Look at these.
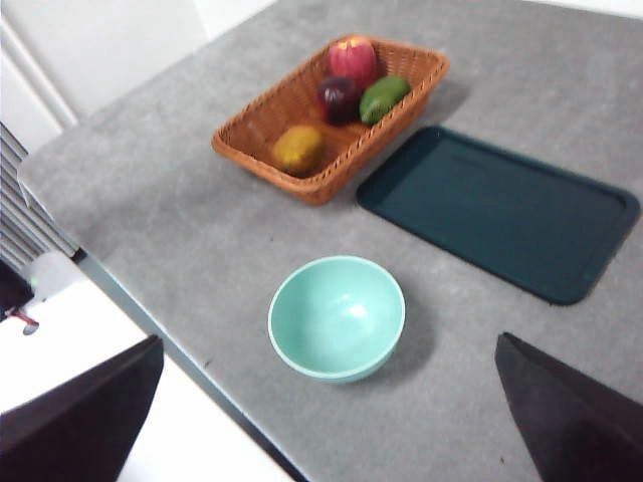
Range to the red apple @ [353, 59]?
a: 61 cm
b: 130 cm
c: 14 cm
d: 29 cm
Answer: a
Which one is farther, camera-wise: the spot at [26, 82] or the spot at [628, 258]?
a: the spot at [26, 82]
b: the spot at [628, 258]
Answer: a
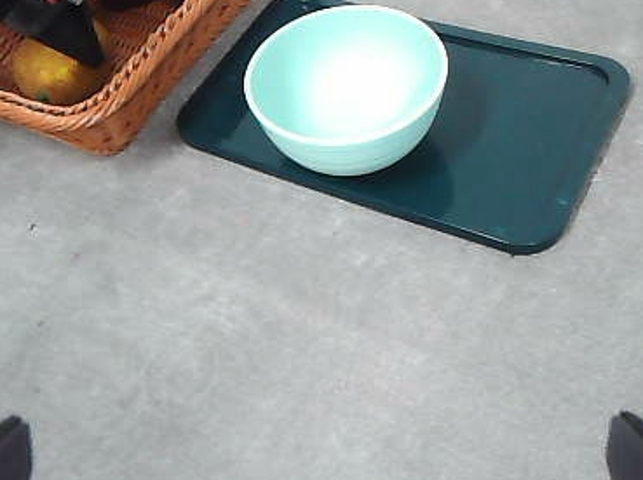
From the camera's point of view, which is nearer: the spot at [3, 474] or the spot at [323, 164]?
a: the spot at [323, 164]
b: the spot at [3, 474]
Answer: b
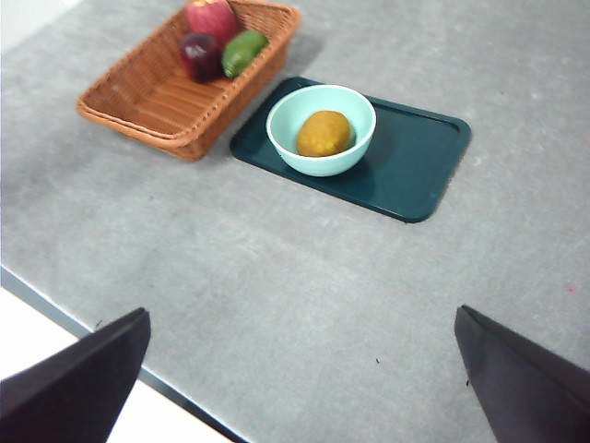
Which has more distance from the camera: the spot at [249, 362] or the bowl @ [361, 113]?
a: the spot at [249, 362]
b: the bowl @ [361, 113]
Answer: b
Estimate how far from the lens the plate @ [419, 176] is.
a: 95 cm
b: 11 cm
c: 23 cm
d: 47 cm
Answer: d
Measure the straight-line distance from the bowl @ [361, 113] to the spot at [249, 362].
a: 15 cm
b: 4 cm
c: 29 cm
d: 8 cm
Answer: c
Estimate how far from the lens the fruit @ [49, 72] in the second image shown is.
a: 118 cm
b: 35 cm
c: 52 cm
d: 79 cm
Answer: c
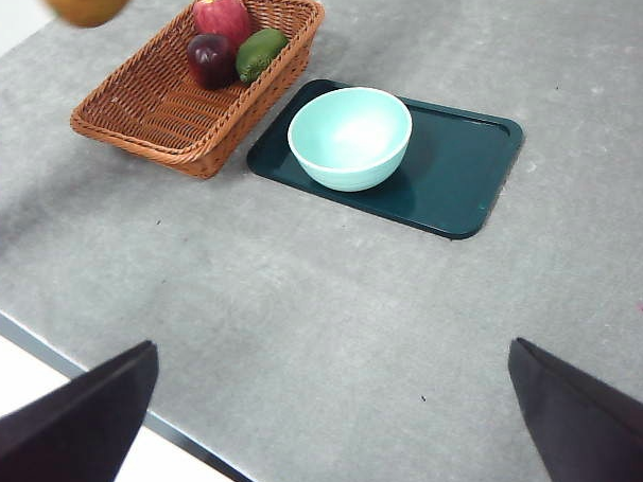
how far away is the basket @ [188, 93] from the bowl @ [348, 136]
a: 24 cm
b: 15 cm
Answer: a
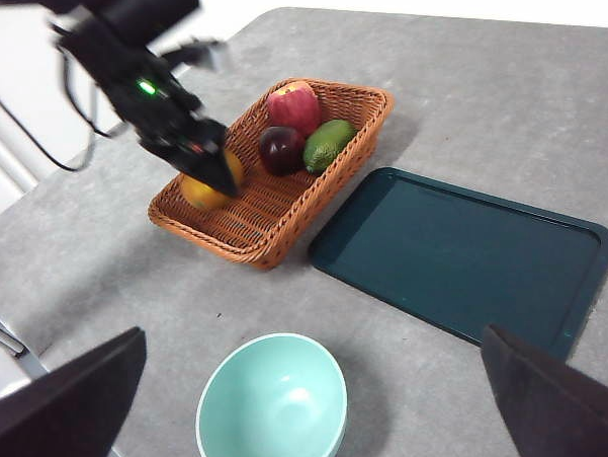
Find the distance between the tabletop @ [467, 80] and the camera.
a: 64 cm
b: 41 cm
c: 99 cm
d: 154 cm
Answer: a
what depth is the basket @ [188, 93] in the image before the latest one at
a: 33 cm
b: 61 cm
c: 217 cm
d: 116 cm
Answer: b
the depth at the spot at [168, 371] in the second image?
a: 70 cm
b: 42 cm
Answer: b
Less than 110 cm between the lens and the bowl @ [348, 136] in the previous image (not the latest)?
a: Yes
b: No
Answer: a
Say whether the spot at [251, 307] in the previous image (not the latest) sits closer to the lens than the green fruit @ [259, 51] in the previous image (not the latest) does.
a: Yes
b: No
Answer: a
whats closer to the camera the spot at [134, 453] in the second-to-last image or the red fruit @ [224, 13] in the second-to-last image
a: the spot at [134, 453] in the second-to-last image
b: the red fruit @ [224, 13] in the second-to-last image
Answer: a
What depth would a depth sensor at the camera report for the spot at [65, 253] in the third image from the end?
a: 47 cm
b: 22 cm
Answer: a
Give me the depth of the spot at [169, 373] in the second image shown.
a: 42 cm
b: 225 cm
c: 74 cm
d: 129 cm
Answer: a
